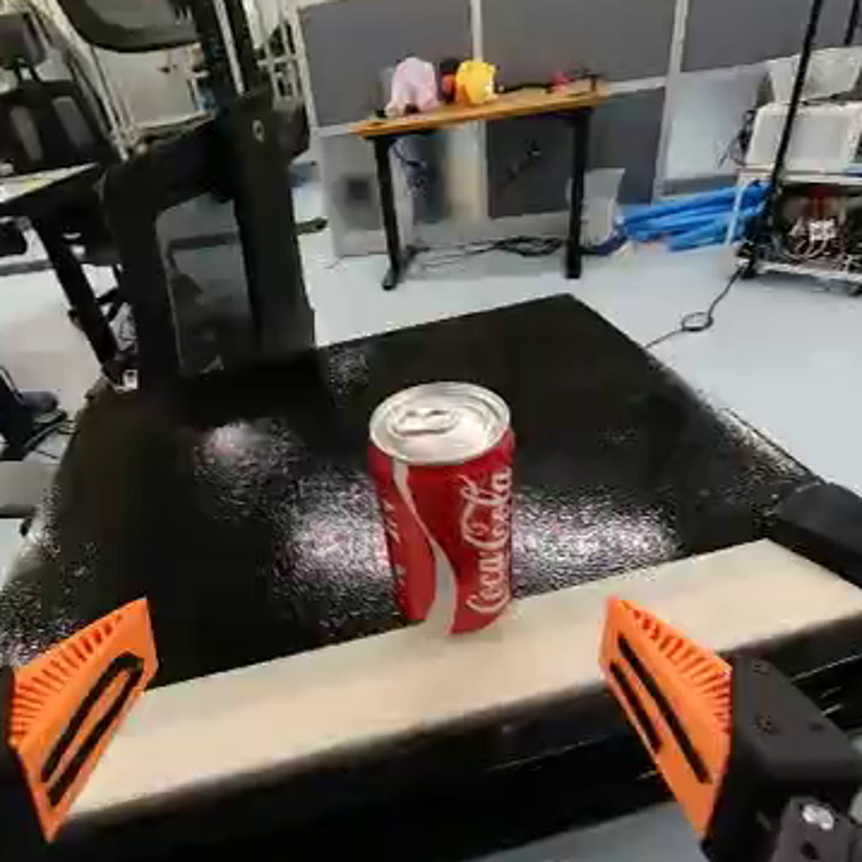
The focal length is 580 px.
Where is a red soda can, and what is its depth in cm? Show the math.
Location: (443, 507)
Edge pixels: (380, 507), (512, 507)
Span in pixels = 512 − 380 = 132 px
Real span ≈ 5.3 cm
Distance = focal length × real span / span in pixels = 580 × 5.3 / 132 = 23.3 cm
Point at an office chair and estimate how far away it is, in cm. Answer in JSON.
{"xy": [210, 224], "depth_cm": 66.7}
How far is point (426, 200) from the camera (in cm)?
300.8
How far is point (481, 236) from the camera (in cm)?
301.1
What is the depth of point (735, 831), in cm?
11.5
